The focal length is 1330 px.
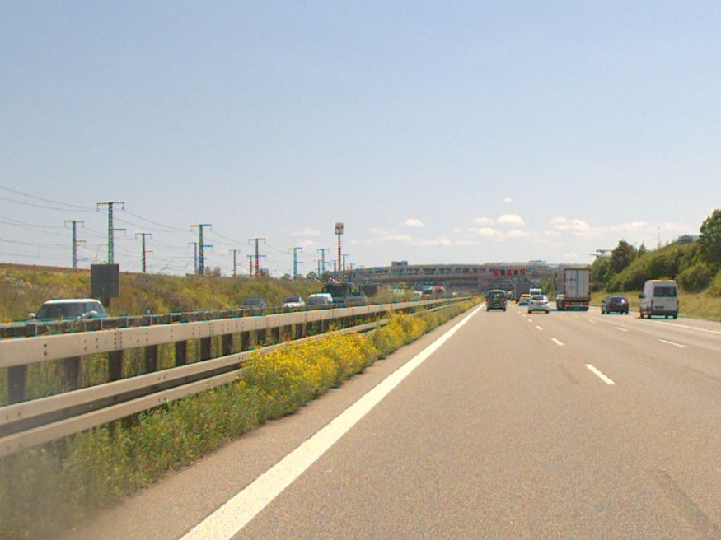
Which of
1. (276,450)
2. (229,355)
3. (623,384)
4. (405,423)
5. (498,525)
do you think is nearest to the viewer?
(498,525)

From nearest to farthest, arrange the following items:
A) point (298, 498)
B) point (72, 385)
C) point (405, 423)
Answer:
1. point (298, 498)
2. point (72, 385)
3. point (405, 423)

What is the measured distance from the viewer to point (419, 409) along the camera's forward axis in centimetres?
1706

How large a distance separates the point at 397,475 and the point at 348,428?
3732 millimetres

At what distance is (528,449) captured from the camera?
1274 cm

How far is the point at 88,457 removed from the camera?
9.43m

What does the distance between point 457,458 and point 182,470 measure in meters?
2.42

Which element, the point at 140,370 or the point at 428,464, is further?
the point at 140,370

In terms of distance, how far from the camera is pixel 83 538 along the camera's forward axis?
8.33m

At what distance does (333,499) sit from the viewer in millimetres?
9777

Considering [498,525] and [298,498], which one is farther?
[298,498]

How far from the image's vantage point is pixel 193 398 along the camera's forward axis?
13.6m

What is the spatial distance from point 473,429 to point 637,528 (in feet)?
20.6

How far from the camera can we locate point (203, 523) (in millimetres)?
8763

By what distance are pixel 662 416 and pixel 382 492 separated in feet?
22.8

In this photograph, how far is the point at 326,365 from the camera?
19285mm

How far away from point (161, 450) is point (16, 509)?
3.22 meters

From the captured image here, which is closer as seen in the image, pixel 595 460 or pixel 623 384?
pixel 595 460

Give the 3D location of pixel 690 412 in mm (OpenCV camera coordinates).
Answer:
(4164, 1725, 16501)

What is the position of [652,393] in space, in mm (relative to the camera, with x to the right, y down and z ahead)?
(4411, 1789, 19858)

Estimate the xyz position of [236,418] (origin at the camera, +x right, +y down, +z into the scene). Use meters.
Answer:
(-1.29, 1.50, 14.35)

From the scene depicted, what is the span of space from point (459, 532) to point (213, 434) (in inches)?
201

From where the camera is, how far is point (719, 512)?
29.4 feet
